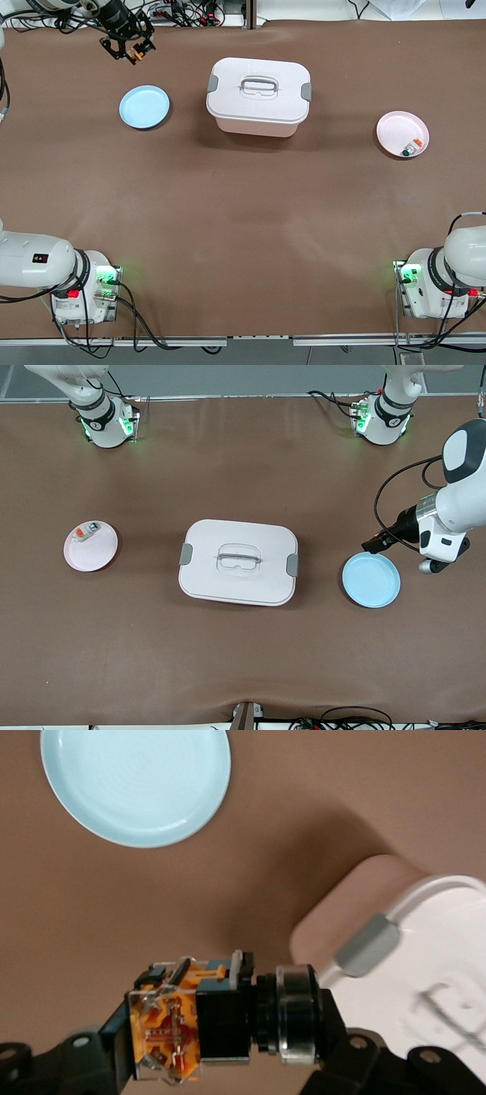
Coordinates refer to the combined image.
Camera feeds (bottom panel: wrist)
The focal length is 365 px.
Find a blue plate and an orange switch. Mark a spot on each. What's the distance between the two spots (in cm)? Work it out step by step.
Blue plate: pixel (135, 752), depth ≈ 37.9 cm
Orange switch: pixel (197, 1018), depth ≈ 11.9 cm
Gap across the image ≈ 20.6 cm
Depth gap = 37.9 − 11.9 = 26.0 cm
Straight-line distance = √(gap across the image² + depth gap²) = √(20.6² + 26.0²) = 33.2 cm
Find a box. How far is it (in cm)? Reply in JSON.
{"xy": [447, 965], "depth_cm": 37.6}
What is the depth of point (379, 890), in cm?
39.8
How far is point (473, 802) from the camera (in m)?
0.478
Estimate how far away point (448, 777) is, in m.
0.459
